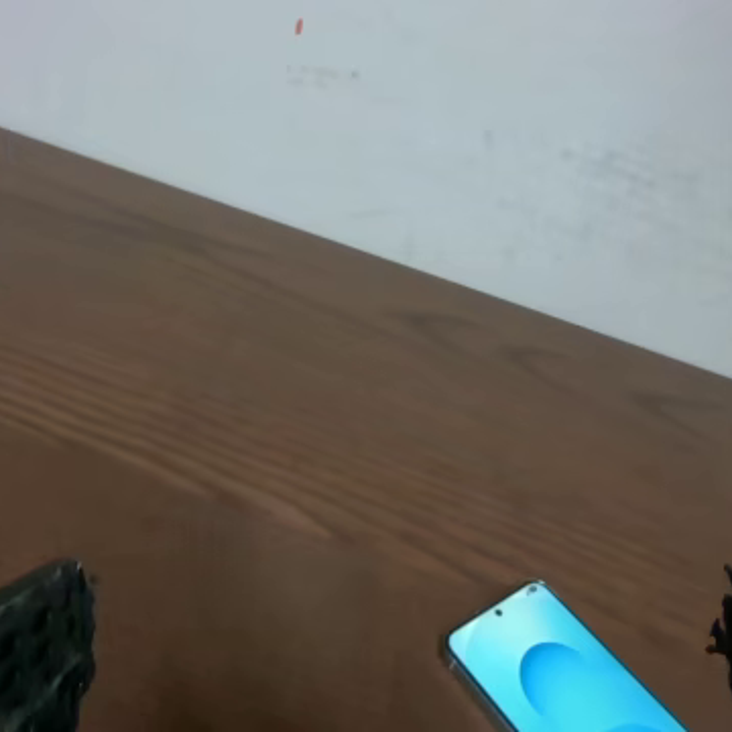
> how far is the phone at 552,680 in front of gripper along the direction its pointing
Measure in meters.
roughly 0.122m
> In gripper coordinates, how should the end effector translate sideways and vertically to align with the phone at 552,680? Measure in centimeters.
right: 6.3cm and down: 17.0cm
